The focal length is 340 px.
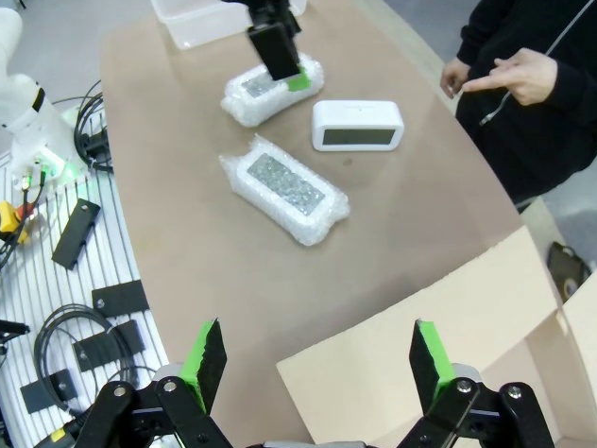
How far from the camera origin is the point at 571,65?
39.6 cm

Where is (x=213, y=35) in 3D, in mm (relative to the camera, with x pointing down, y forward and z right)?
(-387, 613, -172)

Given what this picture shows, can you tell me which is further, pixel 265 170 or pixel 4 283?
pixel 4 283

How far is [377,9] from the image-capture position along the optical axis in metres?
1.98

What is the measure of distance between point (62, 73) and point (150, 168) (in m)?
2.06

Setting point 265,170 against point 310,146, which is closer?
point 265,170

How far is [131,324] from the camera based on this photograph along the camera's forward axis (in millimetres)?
558

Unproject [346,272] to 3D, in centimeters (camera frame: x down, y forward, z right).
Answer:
(6.7, 46.6, 6.6)

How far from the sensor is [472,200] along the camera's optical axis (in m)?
0.51

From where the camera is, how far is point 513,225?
1.637 ft

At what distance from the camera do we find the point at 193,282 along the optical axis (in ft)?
1.50

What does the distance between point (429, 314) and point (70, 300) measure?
652 millimetres

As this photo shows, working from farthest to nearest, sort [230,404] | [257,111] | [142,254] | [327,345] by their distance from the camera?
[257,111]
[142,254]
[230,404]
[327,345]

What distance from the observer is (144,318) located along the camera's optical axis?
56.6 centimetres

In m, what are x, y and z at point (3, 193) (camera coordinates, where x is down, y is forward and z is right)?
(-0.088, 0.666, -0.790)

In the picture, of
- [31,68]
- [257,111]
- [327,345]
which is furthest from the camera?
[31,68]

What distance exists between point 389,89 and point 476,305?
427 millimetres

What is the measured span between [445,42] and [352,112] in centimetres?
195.6

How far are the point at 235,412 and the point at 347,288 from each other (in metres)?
0.23

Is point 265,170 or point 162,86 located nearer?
point 265,170

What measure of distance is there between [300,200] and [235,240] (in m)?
0.11

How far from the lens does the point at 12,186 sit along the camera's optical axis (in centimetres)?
67.3

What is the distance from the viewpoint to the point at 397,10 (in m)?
1.99
